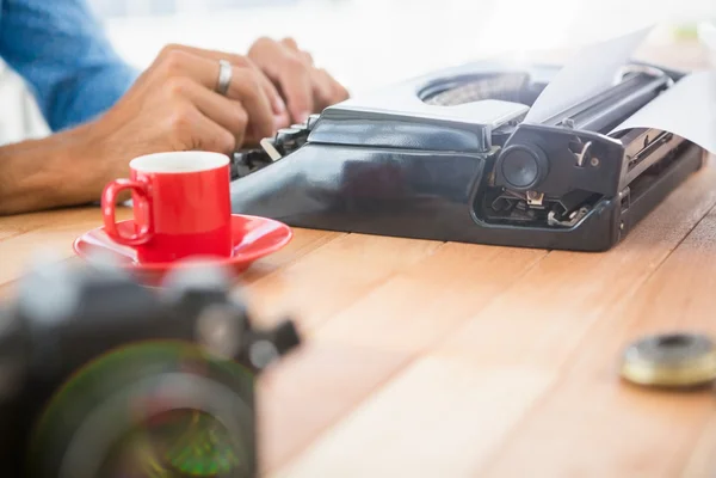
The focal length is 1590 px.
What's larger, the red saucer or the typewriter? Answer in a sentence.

When the red saucer is compared to the typewriter, the one with the greater longest dimension is the typewriter.

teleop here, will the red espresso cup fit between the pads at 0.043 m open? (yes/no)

No.

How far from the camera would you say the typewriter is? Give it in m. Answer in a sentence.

The depth at the typewriter is 0.993 m.

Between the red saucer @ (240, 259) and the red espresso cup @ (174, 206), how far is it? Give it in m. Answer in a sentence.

In the real scene, the red espresso cup @ (174, 206) and the red saucer @ (240, 259) are separated by 0.050 m, point to point.

